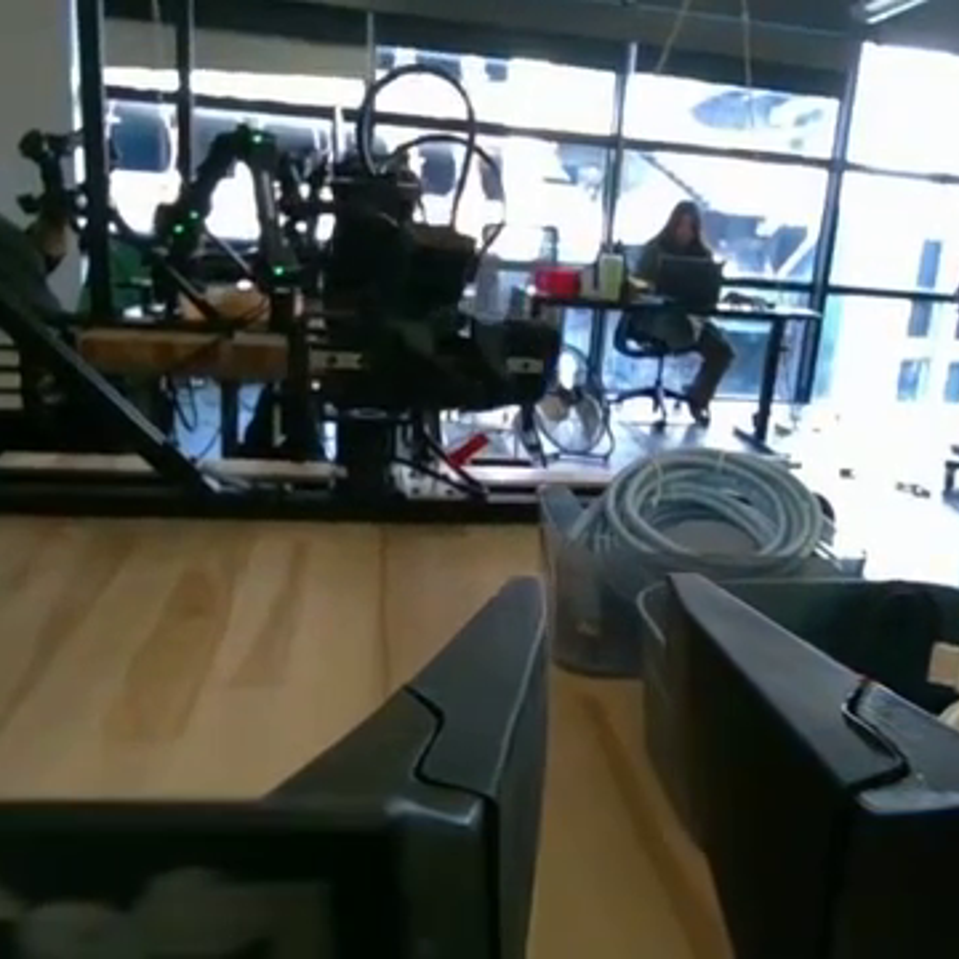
sideways alignment to the grey bin seen at (827, 611) - 14 cm right
the grey bin seen at (827, 611) forward separation from the fingertips along the gripper's pointing direction - 32 cm
